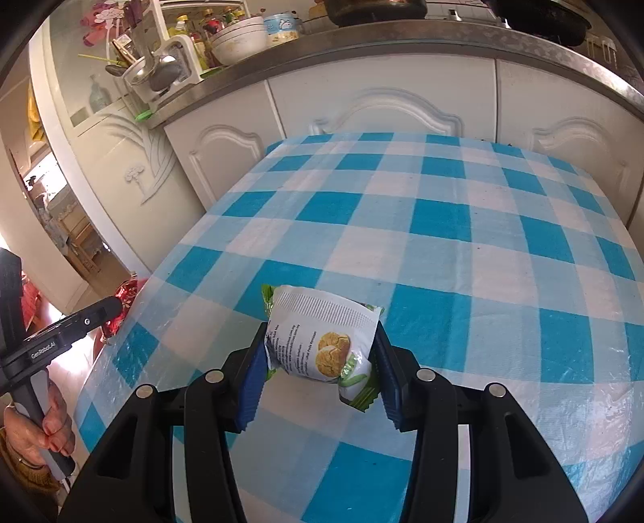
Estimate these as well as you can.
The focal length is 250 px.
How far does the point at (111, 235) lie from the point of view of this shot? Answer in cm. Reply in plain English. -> That's 50.9cm.
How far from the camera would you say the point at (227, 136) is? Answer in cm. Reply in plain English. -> The point at (227, 136) sits about 51.1cm away.
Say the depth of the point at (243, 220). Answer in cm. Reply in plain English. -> 27.6cm or so.
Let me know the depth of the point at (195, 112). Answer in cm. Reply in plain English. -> 47.7cm from the camera.
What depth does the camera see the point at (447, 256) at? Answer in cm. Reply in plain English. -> 17.8cm, roughly.
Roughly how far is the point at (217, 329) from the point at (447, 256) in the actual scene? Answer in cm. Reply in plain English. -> It comes to 19.0cm.
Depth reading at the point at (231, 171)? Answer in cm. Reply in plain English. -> Somewhere near 59.3cm.
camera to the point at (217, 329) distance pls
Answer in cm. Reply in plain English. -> Approximately 17.8cm.
